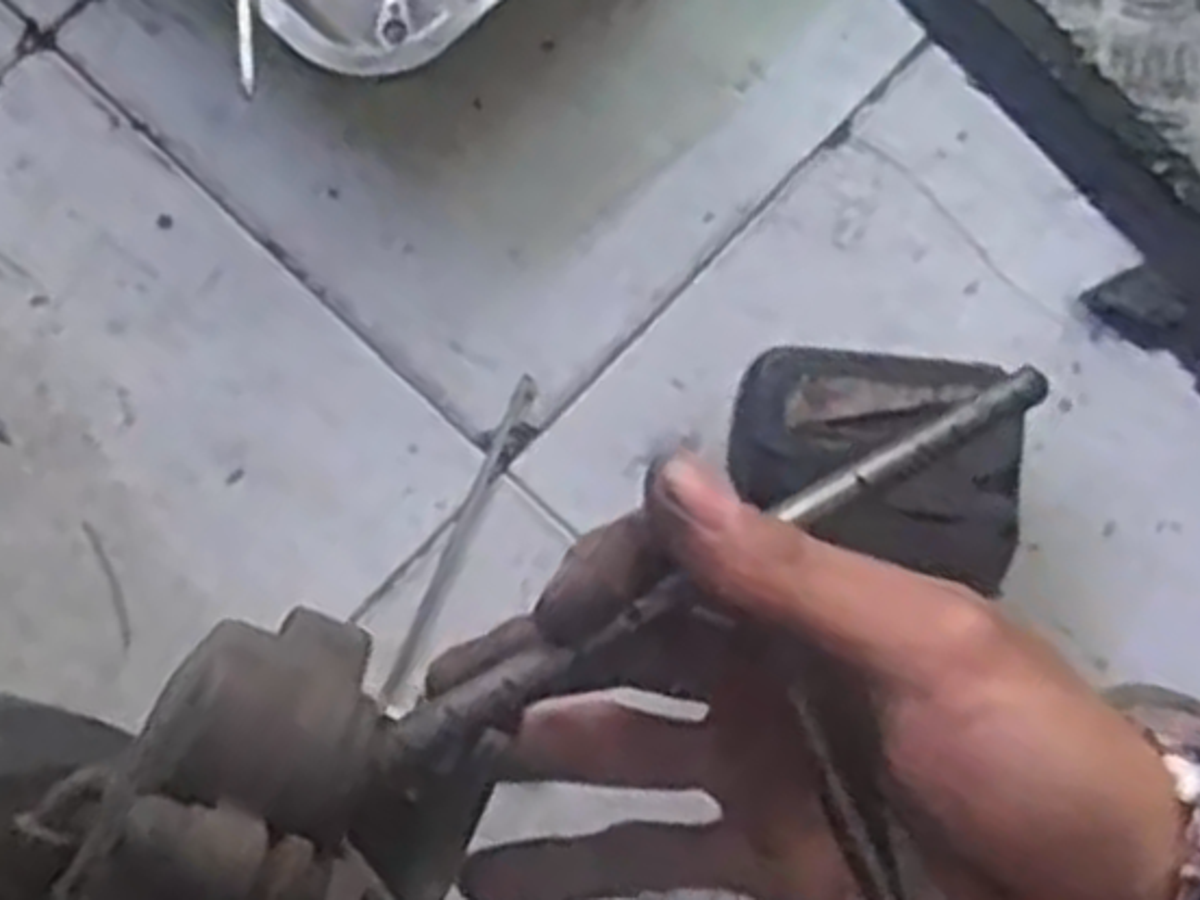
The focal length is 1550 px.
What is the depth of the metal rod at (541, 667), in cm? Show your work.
Edge pixels: (379, 769), (1036, 367)
True size: about 16.6 cm
Size in pixels = sqrt((1036 - 379)^2 + (769 - 367)^2) = 770 px
Distance from the camera = focal length * true size / size in pixels = 1550 * 16.6 / 770 = 33.4 cm
